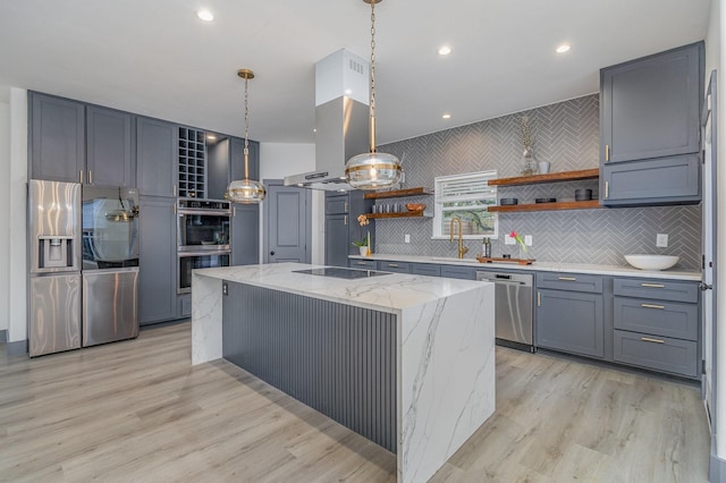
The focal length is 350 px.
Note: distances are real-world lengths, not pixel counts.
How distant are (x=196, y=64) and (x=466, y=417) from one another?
136 inches

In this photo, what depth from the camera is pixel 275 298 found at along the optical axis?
2785 millimetres

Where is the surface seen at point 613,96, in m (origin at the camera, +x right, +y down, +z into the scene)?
(2.22, -1.29, 3.13)

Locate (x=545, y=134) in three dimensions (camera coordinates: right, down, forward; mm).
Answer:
(2085, -1228, 4031)

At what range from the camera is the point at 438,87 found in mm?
3543

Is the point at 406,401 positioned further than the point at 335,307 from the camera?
No

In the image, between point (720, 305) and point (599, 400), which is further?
point (599, 400)

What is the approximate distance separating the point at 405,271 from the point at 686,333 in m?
2.70

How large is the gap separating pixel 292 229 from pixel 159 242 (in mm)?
1981

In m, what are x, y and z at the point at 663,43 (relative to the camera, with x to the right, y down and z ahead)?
(2.35, -1.55, 2.75)

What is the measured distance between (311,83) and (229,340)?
265 cm

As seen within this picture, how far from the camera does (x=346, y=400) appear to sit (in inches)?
88.1

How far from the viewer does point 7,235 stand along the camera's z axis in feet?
13.3

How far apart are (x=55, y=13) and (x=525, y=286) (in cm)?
440

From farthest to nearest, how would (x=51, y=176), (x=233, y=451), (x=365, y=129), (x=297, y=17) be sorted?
(x=51, y=176) > (x=365, y=129) > (x=297, y=17) > (x=233, y=451)

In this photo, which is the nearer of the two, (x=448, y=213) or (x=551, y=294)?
(x=551, y=294)

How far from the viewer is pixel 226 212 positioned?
5207mm

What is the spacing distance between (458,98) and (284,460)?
3646 mm

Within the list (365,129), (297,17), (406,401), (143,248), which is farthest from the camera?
(143,248)

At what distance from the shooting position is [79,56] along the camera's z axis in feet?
9.64

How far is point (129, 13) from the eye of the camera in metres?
2.36

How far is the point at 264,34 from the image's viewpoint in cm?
262

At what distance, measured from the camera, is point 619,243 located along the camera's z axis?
140 inches
